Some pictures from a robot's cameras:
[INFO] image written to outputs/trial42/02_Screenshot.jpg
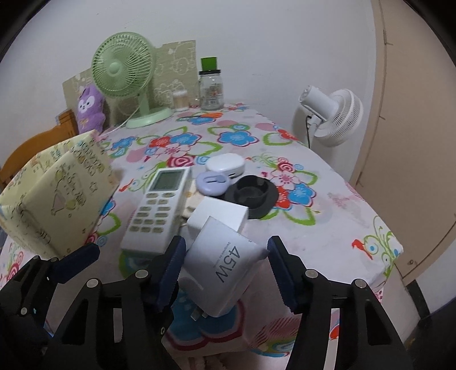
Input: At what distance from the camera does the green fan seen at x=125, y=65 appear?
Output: 0.316m
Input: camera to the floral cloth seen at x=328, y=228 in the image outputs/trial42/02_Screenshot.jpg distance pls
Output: 0.165m
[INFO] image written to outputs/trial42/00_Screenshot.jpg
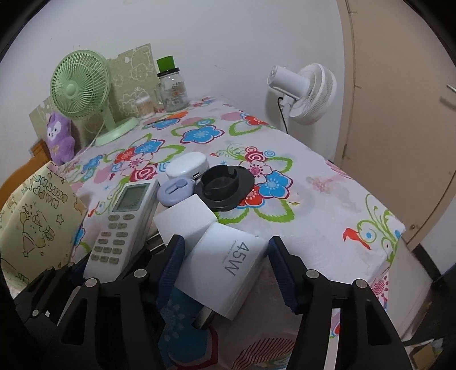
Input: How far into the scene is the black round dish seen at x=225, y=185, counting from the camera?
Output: 0.184m
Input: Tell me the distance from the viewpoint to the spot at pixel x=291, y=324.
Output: 0.087m
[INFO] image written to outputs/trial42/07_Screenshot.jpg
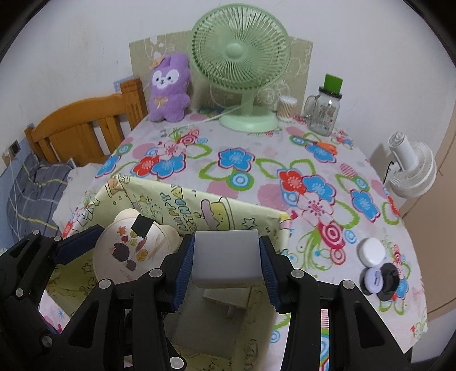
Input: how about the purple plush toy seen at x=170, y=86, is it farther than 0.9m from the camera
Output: No
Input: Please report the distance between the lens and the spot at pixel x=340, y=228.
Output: 0.242m
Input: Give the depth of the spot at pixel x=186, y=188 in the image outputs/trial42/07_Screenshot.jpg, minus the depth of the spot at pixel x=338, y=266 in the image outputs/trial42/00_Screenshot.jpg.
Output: 0.052m
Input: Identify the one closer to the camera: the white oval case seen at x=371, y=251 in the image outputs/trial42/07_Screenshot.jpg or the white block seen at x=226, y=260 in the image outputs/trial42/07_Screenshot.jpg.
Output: The white block
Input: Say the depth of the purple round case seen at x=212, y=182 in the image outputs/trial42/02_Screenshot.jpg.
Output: 0.204m
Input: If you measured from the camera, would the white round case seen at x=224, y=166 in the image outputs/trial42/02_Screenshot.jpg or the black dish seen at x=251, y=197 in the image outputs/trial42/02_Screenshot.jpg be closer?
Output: The black dish
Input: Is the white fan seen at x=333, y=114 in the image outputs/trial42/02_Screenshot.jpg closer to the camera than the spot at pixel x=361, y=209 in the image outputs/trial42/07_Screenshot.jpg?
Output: No
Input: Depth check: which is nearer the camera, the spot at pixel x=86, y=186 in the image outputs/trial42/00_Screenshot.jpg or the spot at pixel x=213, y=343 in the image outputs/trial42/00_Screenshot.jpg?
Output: The spot at pixel x=213, y=343 in the image outputs/trial42/00_Screenshot.jpg
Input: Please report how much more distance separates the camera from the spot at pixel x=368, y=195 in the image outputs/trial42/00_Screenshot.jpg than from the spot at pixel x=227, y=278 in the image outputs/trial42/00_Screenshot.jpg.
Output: 0.050m
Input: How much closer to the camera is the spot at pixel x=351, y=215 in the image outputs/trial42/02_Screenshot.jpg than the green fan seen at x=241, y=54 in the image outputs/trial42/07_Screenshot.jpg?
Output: 0.083m
